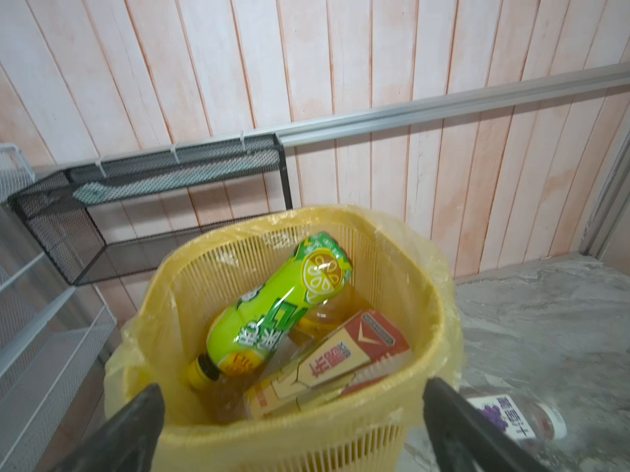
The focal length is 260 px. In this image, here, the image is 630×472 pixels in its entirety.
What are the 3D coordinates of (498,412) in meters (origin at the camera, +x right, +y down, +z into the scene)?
(0.251, 0.227, 0.381)

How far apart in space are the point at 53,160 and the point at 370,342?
524 mm

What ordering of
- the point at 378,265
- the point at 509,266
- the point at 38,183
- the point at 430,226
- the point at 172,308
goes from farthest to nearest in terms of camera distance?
the point at 509,266
the point at 430,226
the point at 38,183
the point at 378,265
the point at 172,308

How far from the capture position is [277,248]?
361 millimetres

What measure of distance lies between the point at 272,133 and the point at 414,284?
30.4 cm

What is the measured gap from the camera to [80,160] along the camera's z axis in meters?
0.398

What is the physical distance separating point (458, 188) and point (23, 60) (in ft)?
2.483

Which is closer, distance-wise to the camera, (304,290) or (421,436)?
(304,290)

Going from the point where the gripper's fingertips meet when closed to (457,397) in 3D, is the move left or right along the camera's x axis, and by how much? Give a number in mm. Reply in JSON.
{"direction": "right", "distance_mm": 51}

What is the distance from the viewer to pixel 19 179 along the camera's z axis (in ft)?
1.005

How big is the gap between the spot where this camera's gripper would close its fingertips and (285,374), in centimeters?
13.9

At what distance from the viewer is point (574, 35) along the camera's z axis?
50.0 cm

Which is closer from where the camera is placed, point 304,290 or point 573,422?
point 304,290

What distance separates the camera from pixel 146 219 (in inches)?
18.32

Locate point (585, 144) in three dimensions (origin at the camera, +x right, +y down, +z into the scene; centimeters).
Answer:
(55.6, -17.6, 60.3)

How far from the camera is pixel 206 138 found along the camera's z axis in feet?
1.432

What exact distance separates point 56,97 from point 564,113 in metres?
0.876

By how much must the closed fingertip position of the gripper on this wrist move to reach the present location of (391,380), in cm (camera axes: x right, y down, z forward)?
(5.1, 2.4, 6.0)

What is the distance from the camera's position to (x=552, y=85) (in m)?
0.478

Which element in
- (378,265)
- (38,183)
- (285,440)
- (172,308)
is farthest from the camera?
(38,183)

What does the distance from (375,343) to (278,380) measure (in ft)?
0.286

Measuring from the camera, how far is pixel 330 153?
502mm

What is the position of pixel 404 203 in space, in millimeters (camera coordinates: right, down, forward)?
(188, -63, 587)

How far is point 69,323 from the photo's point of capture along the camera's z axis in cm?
46.4

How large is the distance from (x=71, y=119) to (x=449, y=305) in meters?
0.540

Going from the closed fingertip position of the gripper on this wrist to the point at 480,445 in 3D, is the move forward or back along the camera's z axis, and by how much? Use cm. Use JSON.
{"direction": "back", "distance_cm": 2.3}

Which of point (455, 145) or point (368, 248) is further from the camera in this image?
point (455, 145)
